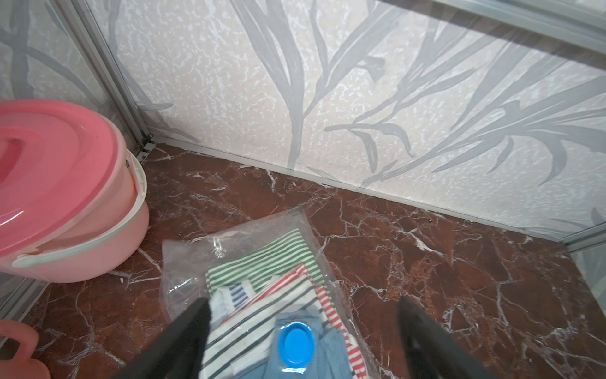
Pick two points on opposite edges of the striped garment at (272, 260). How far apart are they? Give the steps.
True span ~ 19.7 cm
Opposite edges: (208, 269), (313, 255)
Span in the image = sqrt((313 - 208)**2 + (269 - 255)**2) = 106 px
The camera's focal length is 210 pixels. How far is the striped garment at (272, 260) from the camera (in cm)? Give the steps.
Depth = focal length * true span / span in the image = 210 * 19.7 / 106 = 39.0 cm
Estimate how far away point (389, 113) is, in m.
0.418
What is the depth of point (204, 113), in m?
0.485
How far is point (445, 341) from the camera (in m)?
0.068
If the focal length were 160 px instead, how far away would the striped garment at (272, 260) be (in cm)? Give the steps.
Depth = focal length * true span / span in the image = 160 * 19.7 / 106 = 29.7 cm
